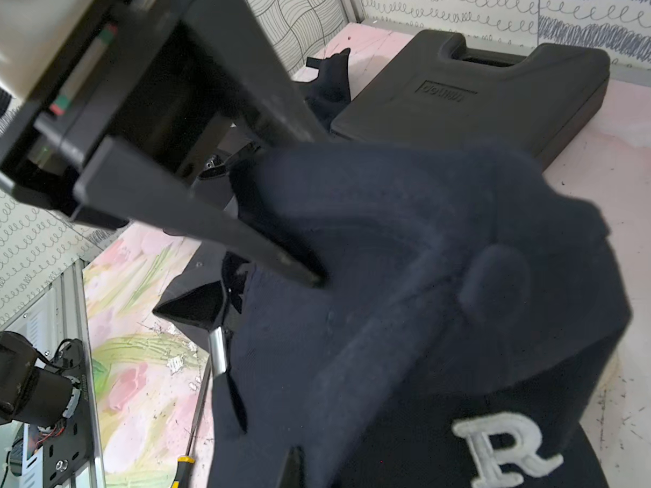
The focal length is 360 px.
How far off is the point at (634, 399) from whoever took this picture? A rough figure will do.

26 centimetres

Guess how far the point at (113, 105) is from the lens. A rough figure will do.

11 centimetres

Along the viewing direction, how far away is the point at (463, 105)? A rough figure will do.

39 centimetres

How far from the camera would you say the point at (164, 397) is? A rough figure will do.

43 centimetres

